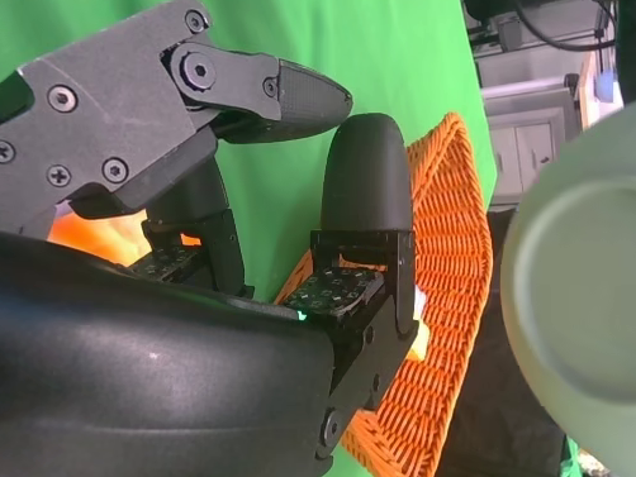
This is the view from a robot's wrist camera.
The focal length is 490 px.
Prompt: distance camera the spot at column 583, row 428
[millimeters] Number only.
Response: 217

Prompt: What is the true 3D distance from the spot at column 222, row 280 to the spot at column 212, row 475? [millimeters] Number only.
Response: 91

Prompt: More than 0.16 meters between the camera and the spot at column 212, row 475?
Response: No

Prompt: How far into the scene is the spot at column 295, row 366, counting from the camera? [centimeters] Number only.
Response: 9.6

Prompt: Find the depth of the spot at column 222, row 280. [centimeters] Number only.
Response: 16.9

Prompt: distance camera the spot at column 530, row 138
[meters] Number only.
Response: 2.318

